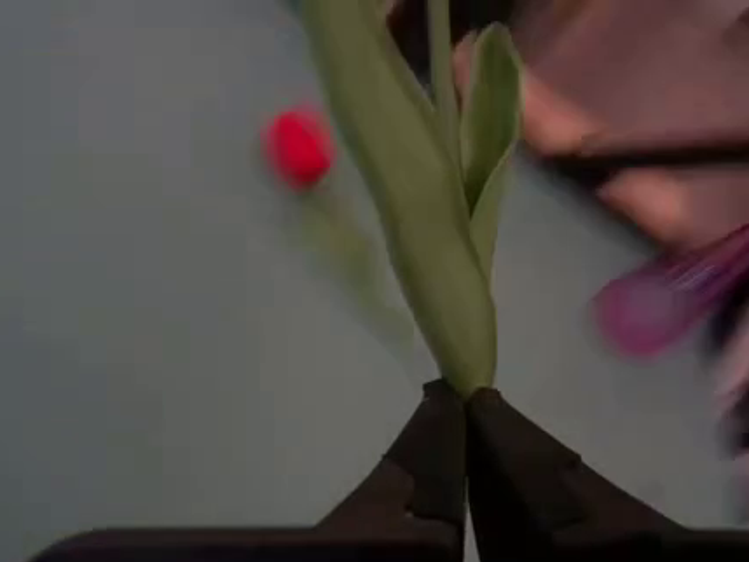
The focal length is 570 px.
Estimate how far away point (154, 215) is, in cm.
29.4
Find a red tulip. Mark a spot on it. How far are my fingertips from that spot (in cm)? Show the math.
Where the fingertips would meet: pixel (469, 418), depth ≈ 11.0 cm
Red tulip: pixel (299, 147), depth ≈ 34.8 cm
Ahead = object depth − fingertip depth = 34.8 − 11.0 = 23.8 cm
Right of the fingertips ≈ -8.3 cm
Down from the fingertips ≈ -12.5 cm
Straight-line distance = √(ahead² + right² + down²) = √(23.8² + (-8.3)² + (-12.5)²) = 28.1 cm
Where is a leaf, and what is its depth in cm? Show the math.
Location: (493, 103)
Edge pixels: (461, 151), (512, 151)
Size in pixels = 512 − 461 = 51 px
Real size ≈ 1.1 cm
Depth = focal length × real size ÷ size in pixels = 570 × 1.1 ÷ 51 = 12.3 cm
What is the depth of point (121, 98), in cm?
32.1
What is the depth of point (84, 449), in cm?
22.4
